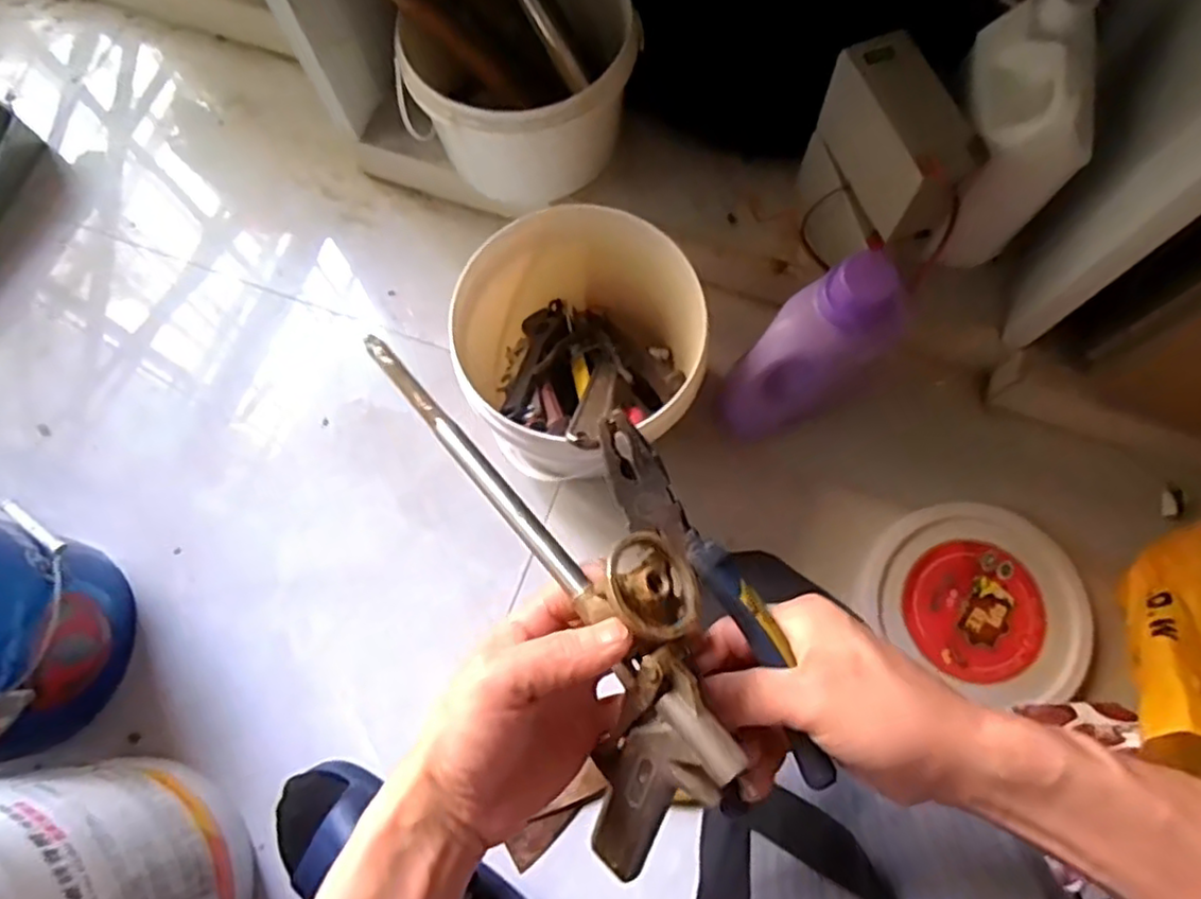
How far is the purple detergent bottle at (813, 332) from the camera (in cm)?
66.3
